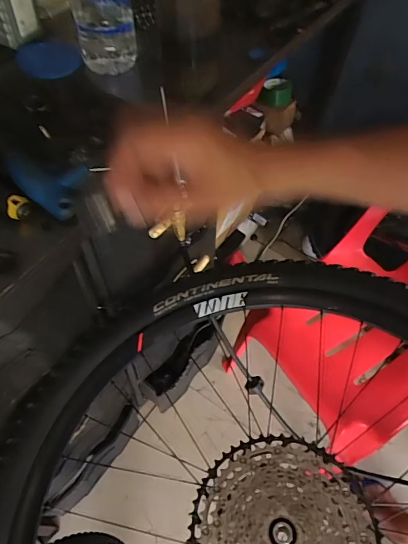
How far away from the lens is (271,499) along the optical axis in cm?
42.3

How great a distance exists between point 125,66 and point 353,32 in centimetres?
59.6

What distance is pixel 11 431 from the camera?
523 mm

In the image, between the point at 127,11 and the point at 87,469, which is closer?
the point at 127,11

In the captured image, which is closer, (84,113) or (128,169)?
(128,169)

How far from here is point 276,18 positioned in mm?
740

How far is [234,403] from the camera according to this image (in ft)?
4.07

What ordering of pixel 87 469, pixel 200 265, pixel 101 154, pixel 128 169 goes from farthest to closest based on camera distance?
pixel 87 469 → pixel 200 265 → pixel 101 154 → pixel 128 169

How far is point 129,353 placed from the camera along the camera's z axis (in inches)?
23.33

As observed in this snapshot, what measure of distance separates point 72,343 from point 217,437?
0.71 metres

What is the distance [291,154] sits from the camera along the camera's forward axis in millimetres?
324

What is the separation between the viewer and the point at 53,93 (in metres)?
0.59

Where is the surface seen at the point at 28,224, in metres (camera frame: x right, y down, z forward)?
(-0.202, -0.054, 0.461)

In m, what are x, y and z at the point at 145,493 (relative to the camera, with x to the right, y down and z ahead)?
(-0.155, 0.585, 1.058)

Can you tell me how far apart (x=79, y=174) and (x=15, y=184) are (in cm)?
7.3

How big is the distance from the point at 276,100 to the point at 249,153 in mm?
1010

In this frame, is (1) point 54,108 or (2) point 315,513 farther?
(1) point 54,108

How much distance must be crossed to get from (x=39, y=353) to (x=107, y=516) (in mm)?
700

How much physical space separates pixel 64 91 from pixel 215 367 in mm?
914

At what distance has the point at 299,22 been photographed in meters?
0.78

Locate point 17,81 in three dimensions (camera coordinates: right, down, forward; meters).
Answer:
(-0.281, -0.287, 0.603)

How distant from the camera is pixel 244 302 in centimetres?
61.4

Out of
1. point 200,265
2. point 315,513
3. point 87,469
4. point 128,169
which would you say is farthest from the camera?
point 87,469
